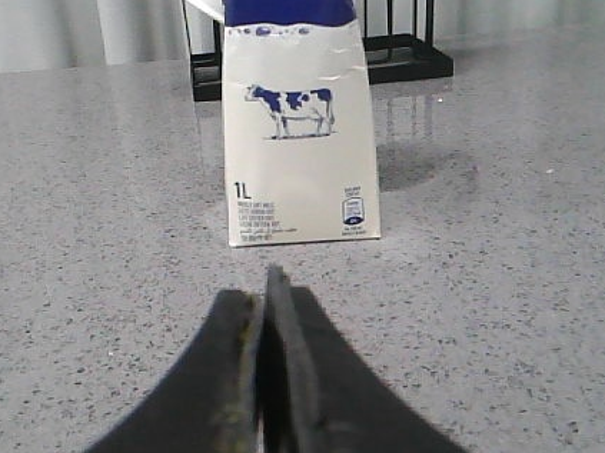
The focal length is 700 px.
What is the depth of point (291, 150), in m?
0.319
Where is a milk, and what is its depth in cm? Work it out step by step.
Pixel: (296, 62)
Edges: (223, 55), (363, 45)
Size in the image = sqrt((363 - 223)^2 + (55 - 45)^2) = 140 px
Actual size ≈ 6.0 cm
Distance from the camera = focal length * actual size / size in the image = 700 * 6.0 / 140 = 30.0 cm
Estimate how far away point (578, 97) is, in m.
0.530
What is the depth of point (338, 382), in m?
0.082
